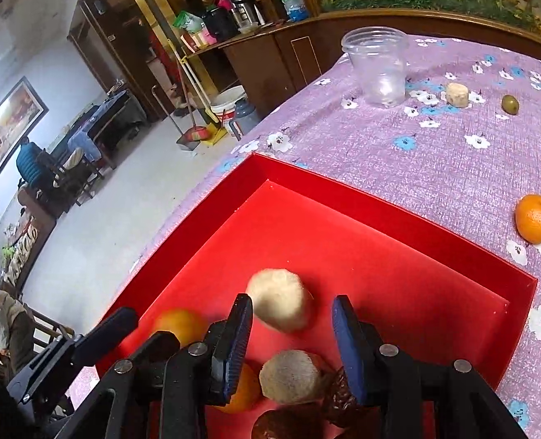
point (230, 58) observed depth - 134 cm
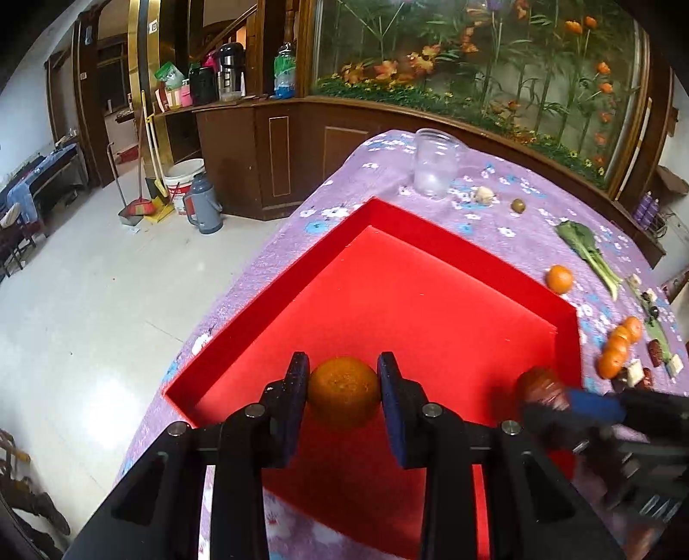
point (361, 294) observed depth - 21 cm
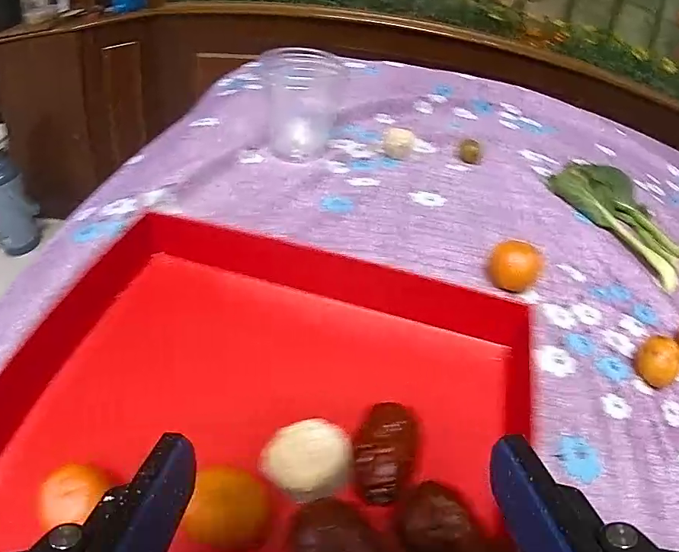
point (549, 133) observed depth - 55 cm
